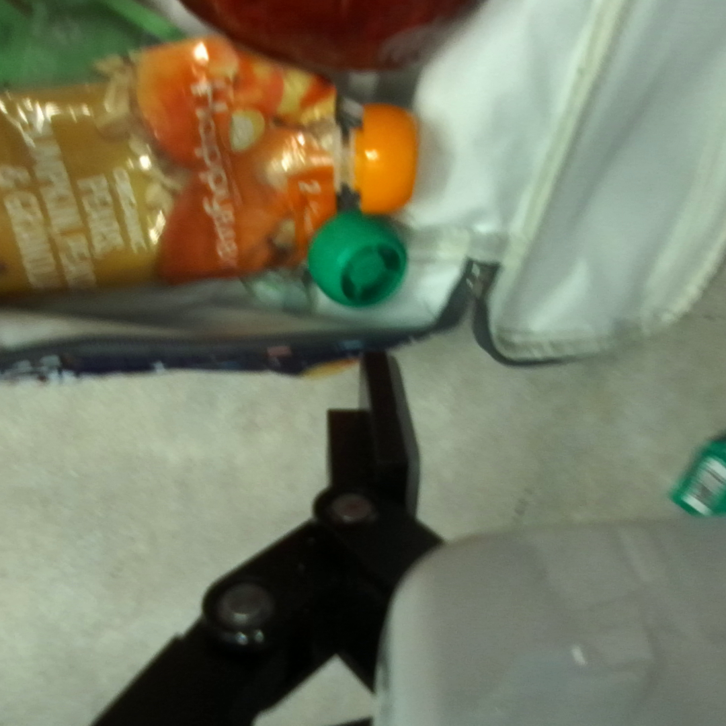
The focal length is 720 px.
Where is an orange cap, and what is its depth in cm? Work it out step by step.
Location: (384, 158)
Edge pixels: (384, 214), (388, 104)
Apparent size = sqrt((388 - 384)^2 + (214 - 104)^2) = 110 px
Real size ≈ 3.3 cm
Distance from the camera = focal length * real size / apparent size = 720 * 3.3 / 110 = 21.6 cm
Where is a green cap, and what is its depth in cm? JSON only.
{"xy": [357, 259], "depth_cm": 23.5}
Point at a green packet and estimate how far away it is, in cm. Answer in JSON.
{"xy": [48, 40], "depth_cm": 19.5}
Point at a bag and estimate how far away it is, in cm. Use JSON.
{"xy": [99, 354], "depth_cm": 19.0}
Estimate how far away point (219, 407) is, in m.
0.31
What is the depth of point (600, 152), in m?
0.27
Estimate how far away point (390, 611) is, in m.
0.08
